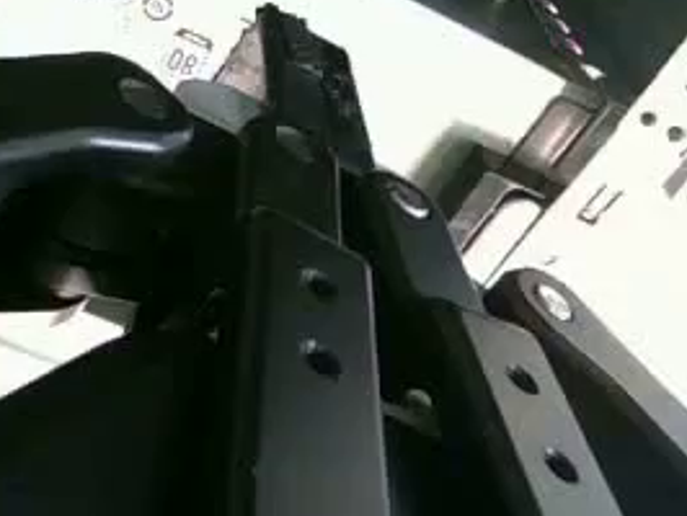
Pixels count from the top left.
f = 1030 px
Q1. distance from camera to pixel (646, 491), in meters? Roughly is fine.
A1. Depth: 0.11 m.

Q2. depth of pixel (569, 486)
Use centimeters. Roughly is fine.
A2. 9 cm or so.

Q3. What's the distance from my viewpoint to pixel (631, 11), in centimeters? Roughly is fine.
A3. Looks like 25 cm.

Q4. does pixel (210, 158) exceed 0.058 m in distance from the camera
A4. Yes

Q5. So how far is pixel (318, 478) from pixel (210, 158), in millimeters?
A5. Best guess: 55 mm.

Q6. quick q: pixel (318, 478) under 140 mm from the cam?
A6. Yes

